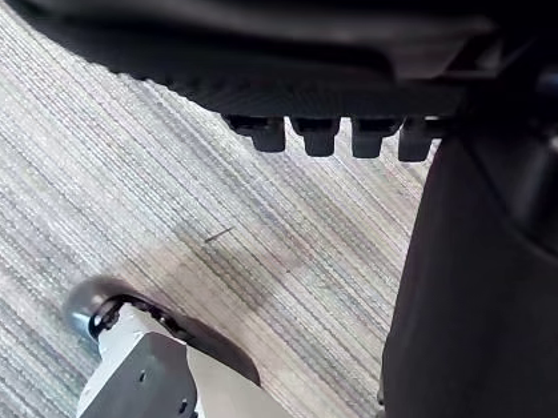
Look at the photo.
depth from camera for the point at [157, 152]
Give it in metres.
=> 0.474 metres.
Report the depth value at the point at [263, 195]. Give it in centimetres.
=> 47.6 centimetres.
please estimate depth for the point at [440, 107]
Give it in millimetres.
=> 59 millimetres.
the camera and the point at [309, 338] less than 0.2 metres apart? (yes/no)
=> No.
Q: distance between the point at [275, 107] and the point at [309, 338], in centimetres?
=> 41.2 centimetres.
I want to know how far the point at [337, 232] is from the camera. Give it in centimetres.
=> 47.7 centimetres.
